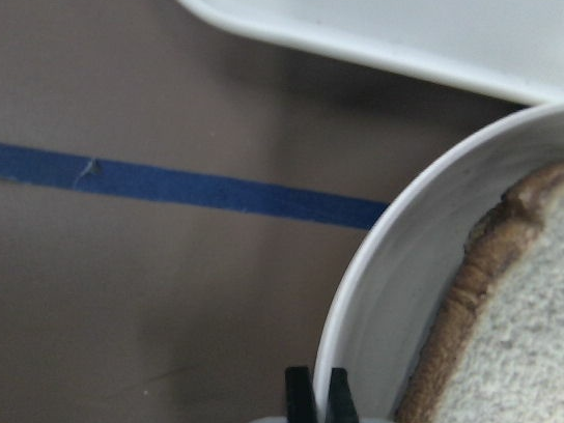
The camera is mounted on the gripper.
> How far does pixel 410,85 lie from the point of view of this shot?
It's 15.8 centimeters away.
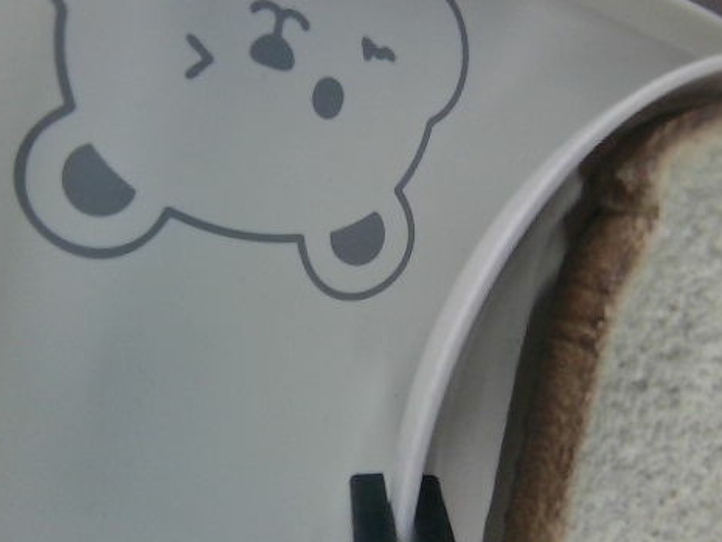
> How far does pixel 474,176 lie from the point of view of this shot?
It's 22.2 centimeters away.
